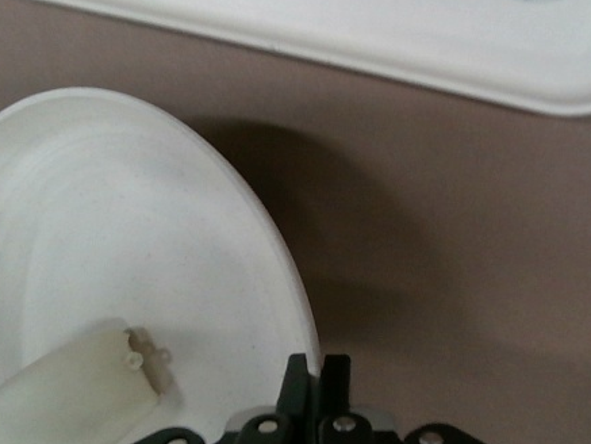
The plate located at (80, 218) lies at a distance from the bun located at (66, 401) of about 7 centimetres.
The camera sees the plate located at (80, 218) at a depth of 21 centimetres.
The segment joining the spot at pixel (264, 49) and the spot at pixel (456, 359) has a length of 14 centimetres.
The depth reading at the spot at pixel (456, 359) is 20 centimetres.
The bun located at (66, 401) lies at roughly 20 centimetres from the camera.
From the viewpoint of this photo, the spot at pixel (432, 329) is 20 centimetres away.
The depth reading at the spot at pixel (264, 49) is 20 centimetres.
